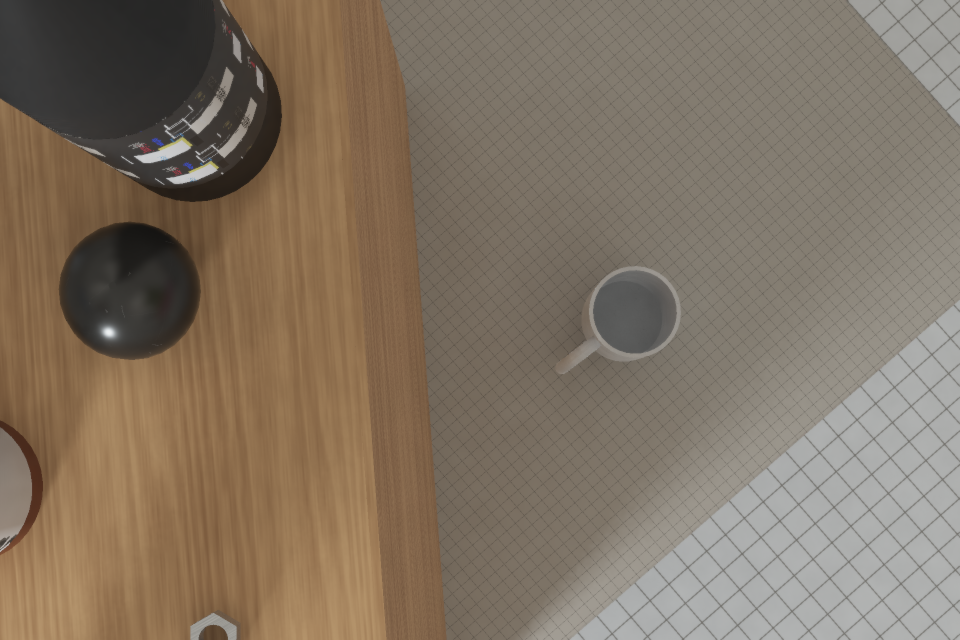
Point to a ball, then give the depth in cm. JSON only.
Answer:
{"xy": [129, 290], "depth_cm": 57.2}

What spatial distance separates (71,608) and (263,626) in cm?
8.2

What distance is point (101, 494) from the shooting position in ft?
2.05

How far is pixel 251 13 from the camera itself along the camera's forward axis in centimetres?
63.5

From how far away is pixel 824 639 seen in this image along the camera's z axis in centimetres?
201.1

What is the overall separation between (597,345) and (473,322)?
12.8 centimetres

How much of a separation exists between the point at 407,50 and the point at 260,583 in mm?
657

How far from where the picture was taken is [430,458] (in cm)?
112.7

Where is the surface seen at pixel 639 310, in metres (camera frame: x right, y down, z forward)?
(0.128, -0.008, 1.169)

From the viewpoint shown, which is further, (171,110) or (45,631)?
(45,631)

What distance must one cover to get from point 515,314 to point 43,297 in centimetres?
58.7

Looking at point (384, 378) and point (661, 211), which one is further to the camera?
point (661, 211)

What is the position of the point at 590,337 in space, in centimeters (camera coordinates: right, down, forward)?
(8.5, 1.3, 112.5)

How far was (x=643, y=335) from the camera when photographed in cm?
116.8

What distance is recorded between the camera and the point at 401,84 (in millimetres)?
1128

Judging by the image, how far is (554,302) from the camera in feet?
3.85

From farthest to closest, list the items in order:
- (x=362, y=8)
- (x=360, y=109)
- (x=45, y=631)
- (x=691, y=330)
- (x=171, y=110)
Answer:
(x=691, y=330) → (x=362, y=8) → (x=360, y=109) → (x=45, y=631) → (x=171, y=110)

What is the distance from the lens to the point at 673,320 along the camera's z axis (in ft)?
3.57
